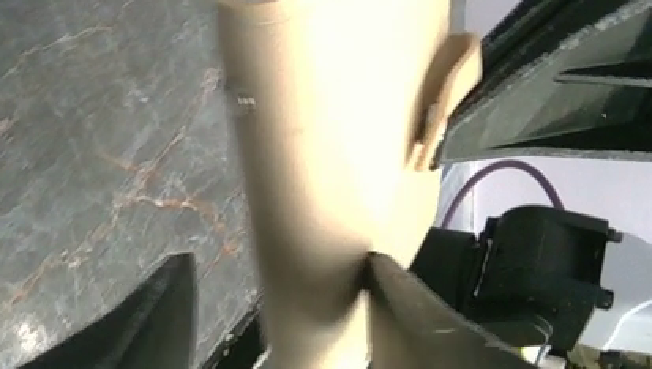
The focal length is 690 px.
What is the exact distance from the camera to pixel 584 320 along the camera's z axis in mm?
419

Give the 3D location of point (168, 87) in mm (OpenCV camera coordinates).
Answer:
(-60, -37, 255)

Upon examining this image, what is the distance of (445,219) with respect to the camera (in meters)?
0.656

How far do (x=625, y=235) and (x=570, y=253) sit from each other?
38 mm

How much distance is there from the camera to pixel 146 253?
0.842ft

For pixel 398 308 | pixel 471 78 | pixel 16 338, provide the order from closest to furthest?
1. pixel 398 308
2. pixel 471 78
3. pixel 16 338

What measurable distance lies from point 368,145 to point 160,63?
0.473ft

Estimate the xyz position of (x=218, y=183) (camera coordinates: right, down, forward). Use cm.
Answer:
(-4.7, 0.0, 29.8)

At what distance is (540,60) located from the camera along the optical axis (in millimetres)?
172

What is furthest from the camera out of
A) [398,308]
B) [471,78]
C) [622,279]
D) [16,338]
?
[622,279]

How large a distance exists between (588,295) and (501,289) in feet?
0.164

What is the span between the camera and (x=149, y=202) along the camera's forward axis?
25.4 centimetres

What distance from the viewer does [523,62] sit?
0.173 m

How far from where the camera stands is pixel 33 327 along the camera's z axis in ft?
0.685

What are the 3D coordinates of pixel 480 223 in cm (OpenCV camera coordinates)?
(17.5, 4.4, 79.2)

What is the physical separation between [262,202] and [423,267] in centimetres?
35.8

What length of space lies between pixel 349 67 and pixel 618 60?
10.4 cm

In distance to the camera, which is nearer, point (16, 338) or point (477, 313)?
point (16, 338)

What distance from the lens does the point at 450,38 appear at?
16.7 cm

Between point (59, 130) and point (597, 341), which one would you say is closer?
point (59, 130)

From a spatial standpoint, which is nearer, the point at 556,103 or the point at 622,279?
the point at 556,103

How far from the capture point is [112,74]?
0.743 ft

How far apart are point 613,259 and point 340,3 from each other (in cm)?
37.4
